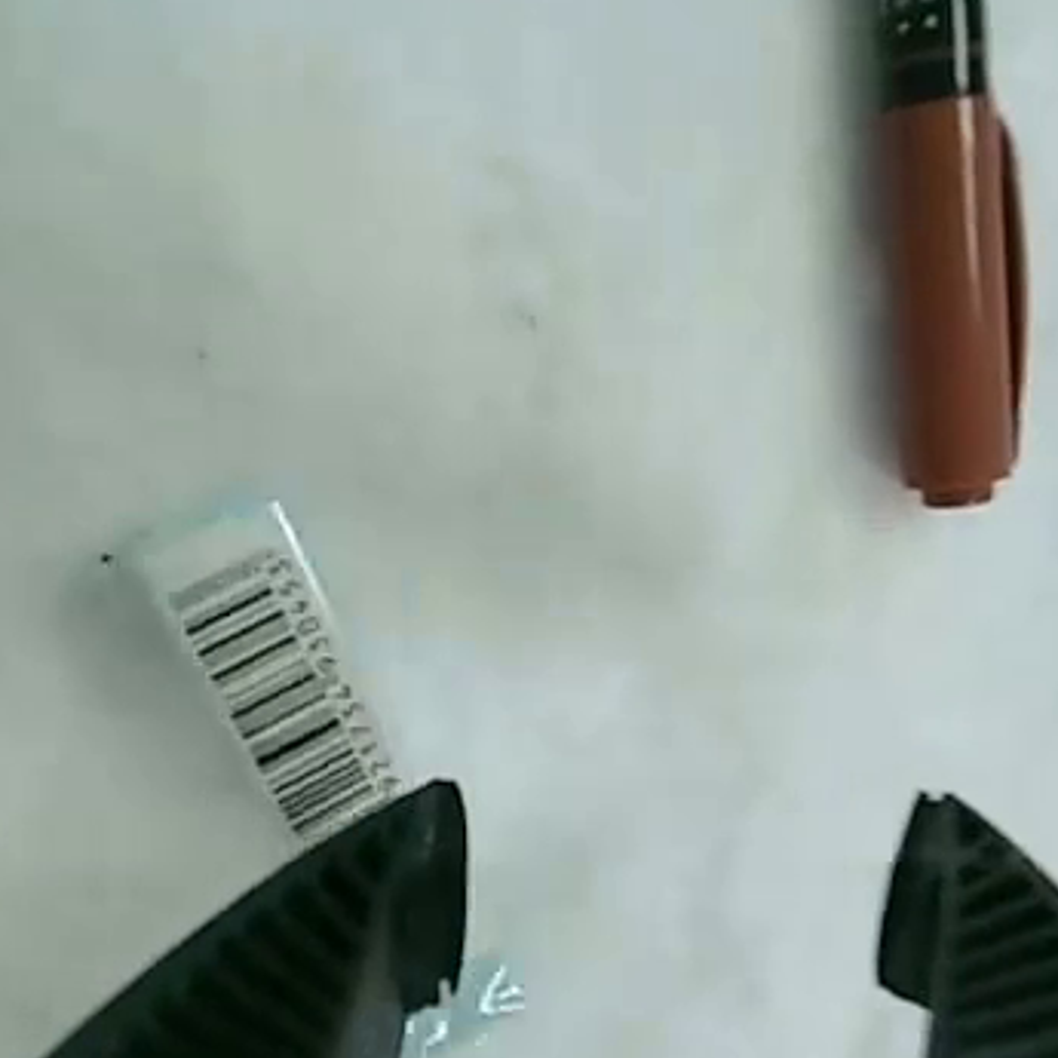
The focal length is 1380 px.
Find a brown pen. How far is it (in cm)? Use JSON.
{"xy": [949, 299], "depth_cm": 16.4}
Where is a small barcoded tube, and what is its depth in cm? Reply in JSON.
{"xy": [277, 700], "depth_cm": 15.7}
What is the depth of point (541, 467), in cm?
16.2
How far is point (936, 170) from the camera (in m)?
0.16
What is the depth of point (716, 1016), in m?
0.18
